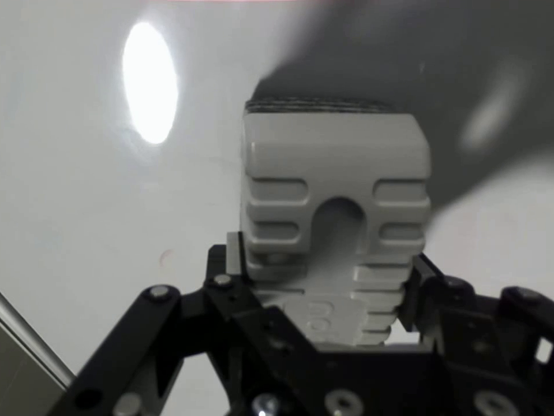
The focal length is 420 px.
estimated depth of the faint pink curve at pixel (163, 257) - 245 millimeters
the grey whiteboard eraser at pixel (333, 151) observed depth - 123 millimeters
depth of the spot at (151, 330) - 99 millimeters
